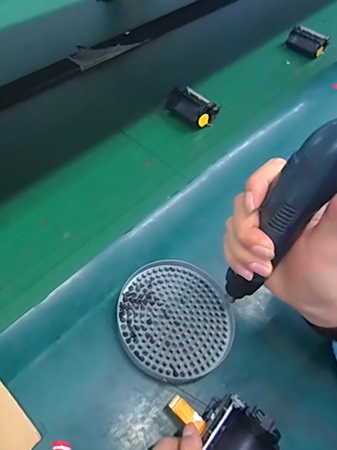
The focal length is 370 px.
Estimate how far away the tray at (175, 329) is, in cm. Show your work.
Endpoints: (175, 260), (175, 384)
Actual size ≈ 12.5 cm
Size in pixels = 384 - 260 = 124 px
Distance from the camera = focal length * actual size / size in pixels = 370 * 12.5 / 124 = 37.3 cm
